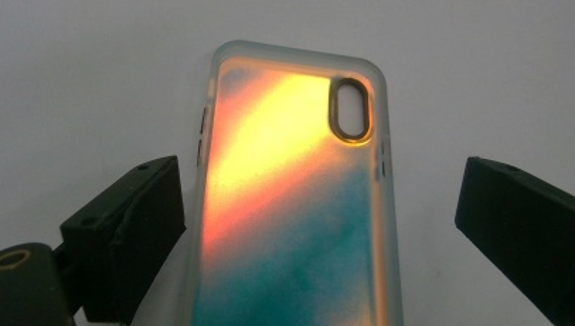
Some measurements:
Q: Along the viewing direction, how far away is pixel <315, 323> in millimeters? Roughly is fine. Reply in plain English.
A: Maybe 109 mm.
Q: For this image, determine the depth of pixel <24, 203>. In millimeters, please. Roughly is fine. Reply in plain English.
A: Close to 102 mm.
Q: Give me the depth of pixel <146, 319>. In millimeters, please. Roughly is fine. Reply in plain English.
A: It's 100 mm away.
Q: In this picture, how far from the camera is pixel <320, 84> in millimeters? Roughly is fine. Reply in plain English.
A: About 141 mm from the camera.
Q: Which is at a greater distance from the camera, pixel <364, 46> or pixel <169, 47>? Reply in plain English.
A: Pixel <364, 46> is further.
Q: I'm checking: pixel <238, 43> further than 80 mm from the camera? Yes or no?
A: yes
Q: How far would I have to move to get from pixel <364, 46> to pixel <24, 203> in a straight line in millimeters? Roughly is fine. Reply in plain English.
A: approx 155 mm
